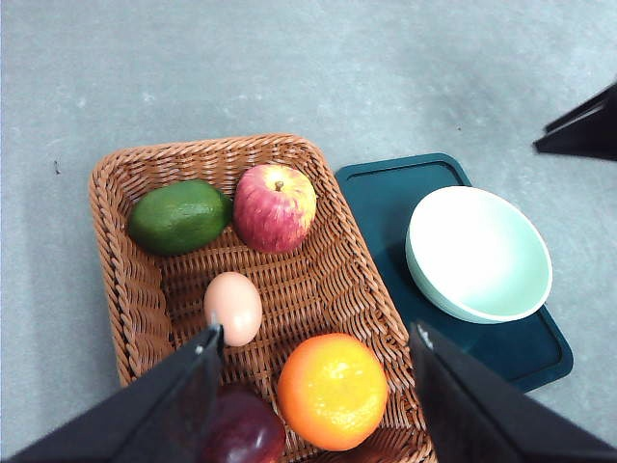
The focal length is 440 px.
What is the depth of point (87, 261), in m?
0.372
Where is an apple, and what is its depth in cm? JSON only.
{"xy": [275, 203], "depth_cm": 34.8}
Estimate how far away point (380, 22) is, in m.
0.667
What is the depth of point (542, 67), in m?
0.702
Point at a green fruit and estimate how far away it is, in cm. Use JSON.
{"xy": [180, 216], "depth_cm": 34.4}
